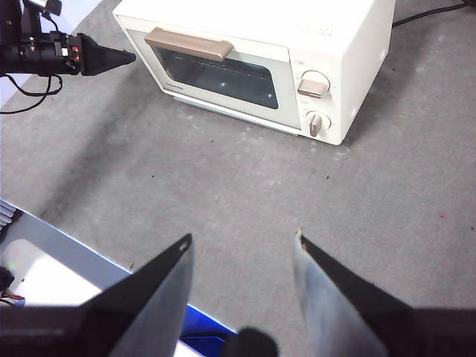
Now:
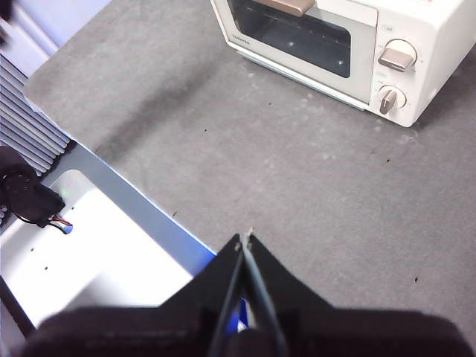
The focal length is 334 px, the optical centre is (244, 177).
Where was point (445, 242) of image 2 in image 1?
[391, 244]
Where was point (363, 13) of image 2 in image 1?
[276, 52]
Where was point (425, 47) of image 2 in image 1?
[335, 74]
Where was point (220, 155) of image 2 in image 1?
[171, 198]
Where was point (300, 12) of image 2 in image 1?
[221, 57]
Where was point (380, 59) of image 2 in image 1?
[299, 90]
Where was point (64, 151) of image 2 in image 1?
[11, 220]
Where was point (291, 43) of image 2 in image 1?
[222, 84]
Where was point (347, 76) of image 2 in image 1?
[276, 107]
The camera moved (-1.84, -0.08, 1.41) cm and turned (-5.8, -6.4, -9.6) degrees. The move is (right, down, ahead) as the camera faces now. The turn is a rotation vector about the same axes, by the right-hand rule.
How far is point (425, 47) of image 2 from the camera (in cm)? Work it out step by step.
In image 1: (335, 74)
Lens distortion: small
With the camera's turn undone = (335, 74) rotated by (5.8, 6.4, 9.6) degrees = (401, 52)
Disparity in x = 401 - 425 = -24 px
Pixels from centre = 401 - 244 = 157 px
Depth = (focal length * move right - pixels from centre * move ahead) / disparity = (334 * (-1.84) - 157 * 1.41) / (-24) = (-614.56 - 221.37) / (-24) = -835.93 / (-24) = 34.8 cm
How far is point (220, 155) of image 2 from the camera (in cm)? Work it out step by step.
In image 1: (171, 198)
Lens distortion: small
With the camera's turn undone = (171, 198) rotated by (5.8, 6.4, 9.6) degrees = (210, 155)
Disparity in x = 210 - 220 = -10 px
Pixels from centre = 210 - 244 = -34 px
Depth = (focal length * move right - pixels from centre * move ahead) / disparity = (334 * (-1.84) - (-34) * 1.41) / (-10) = (-614.56 - (-47.94)) / (-10) = -566.62 / (-10) = 56.7 cm
